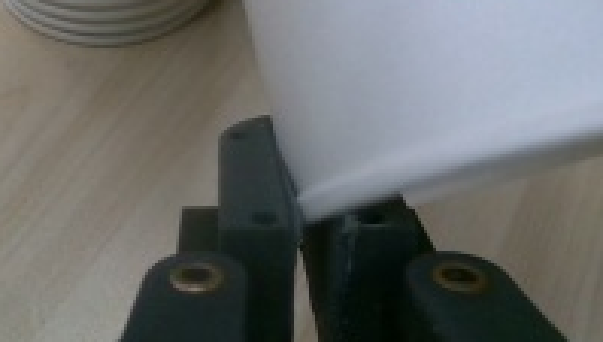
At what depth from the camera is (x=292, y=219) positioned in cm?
8.2

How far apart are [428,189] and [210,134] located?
0.107 metres

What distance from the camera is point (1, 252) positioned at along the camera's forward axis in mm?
152

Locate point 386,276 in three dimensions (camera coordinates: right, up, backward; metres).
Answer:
(0.010, -0.012, -0.080)

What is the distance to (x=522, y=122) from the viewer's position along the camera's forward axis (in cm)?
7.2

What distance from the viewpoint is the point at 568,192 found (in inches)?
7.15

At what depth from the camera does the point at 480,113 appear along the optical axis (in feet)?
0.242

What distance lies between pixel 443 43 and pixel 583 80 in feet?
0.048

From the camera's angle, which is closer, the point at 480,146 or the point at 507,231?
the point at 480,146

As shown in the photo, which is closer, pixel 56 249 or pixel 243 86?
pixel 56 249

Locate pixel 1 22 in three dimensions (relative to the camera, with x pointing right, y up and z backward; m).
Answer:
(-0.091, 0.045, -0.188)

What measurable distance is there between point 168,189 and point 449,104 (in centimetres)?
10.5

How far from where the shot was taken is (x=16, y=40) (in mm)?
185

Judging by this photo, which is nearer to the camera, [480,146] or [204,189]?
[480,146]

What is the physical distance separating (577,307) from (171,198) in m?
0.101

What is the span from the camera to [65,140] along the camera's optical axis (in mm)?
170

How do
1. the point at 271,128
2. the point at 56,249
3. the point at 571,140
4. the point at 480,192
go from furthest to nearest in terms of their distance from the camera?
the point at 480,192 → the point at 56,249 → the point at 271,128 → the point at 571,140

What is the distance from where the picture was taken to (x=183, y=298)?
0.068 meters

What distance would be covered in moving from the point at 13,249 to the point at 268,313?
0.324ft

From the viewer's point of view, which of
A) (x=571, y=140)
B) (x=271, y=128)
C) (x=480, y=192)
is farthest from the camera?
(x=480, y=192)

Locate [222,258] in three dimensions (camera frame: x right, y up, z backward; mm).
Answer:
(-9, -10, -74)

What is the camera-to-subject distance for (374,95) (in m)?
0.079
